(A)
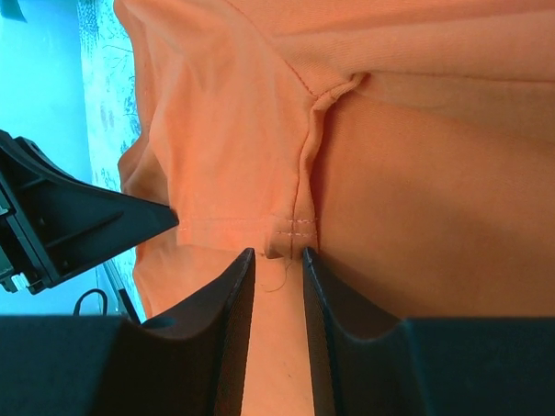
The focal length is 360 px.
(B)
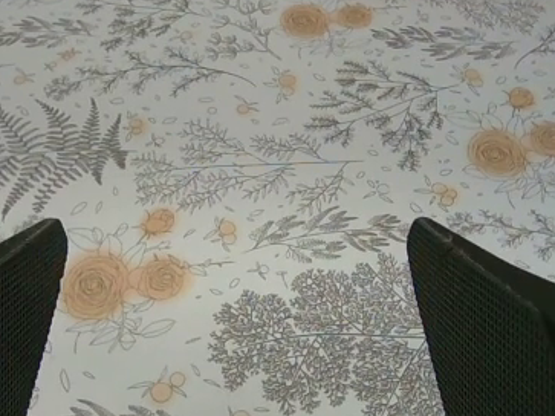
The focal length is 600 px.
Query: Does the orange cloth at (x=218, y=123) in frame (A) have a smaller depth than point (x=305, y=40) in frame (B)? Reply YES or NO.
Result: YES
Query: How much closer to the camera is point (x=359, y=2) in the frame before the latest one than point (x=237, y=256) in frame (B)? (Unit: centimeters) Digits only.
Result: 26.7
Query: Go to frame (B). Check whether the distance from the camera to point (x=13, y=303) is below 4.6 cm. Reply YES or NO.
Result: NO
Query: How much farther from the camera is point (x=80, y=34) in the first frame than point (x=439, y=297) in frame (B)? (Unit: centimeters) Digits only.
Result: 35.0
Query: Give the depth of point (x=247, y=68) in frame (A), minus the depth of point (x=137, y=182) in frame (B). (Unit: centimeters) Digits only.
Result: -24.0
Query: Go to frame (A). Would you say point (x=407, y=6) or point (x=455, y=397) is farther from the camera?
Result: point (x=407, y=6)
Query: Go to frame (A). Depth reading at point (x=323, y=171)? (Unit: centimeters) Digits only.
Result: 13.8
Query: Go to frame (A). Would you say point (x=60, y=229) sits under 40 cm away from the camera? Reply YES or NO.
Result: YES
